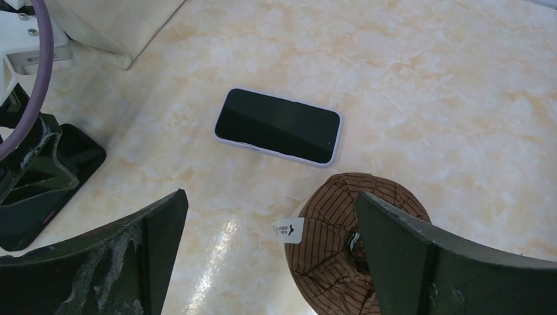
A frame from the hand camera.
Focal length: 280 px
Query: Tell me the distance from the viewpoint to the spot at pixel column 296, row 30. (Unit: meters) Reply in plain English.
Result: The depth of the spot at pixel column 296, row 30 is 0.400 meters.
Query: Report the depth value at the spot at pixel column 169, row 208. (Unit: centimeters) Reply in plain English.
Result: Relative to the camera, the spot at pixel column 169, row 208 sits at a depth of 12.5 centimeters.
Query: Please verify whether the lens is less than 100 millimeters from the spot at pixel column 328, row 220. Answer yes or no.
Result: No.
